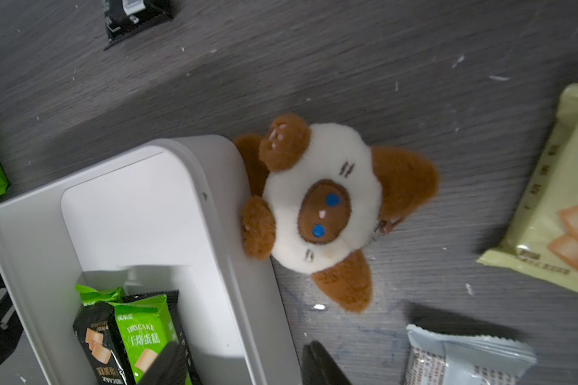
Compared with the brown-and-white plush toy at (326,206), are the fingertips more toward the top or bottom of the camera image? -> bottom
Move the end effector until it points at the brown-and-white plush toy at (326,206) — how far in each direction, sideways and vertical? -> right: 33 millimeters; up: 32 millimeters
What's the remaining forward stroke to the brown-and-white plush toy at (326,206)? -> 46 millimeters
